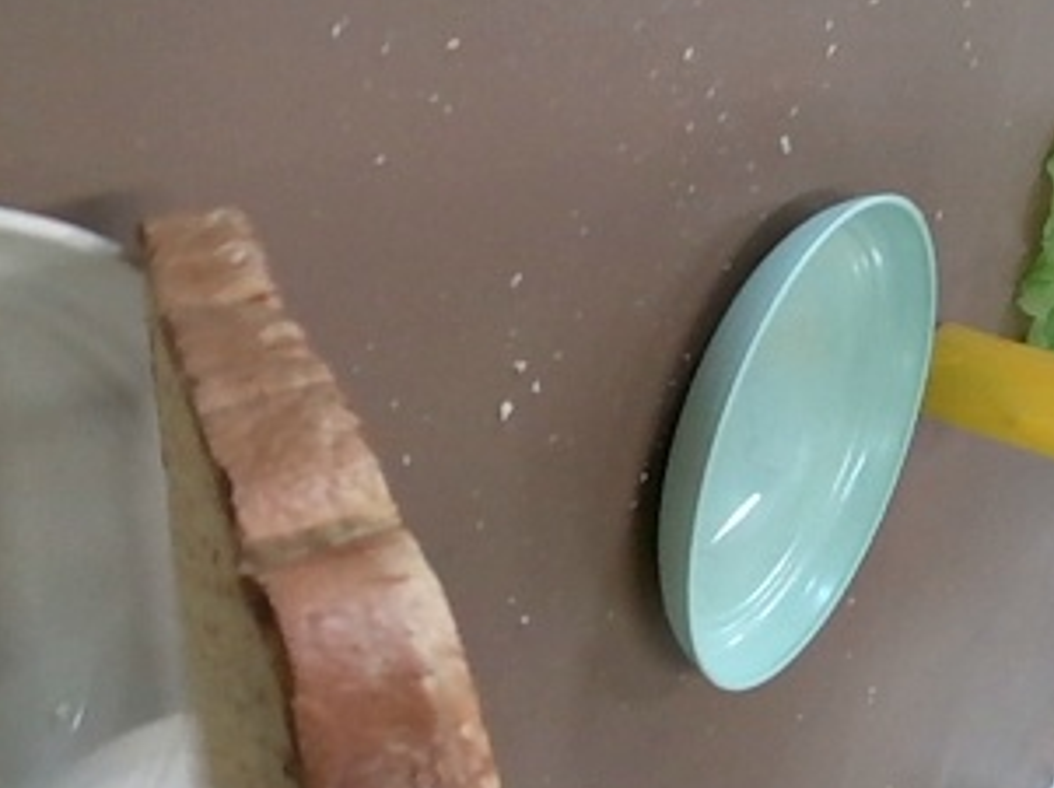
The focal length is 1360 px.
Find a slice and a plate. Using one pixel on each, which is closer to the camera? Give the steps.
Slice: pixel (348, 751), depth ≈ 11.9 cm
Plate: pixel (800, 408), depth ≈ 55.1 cm
Compare the depths: 11.9 < 55.1
Closer to the camera: slice
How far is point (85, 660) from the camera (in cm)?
27.6
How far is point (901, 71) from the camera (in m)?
0.54
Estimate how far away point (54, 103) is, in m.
0.24
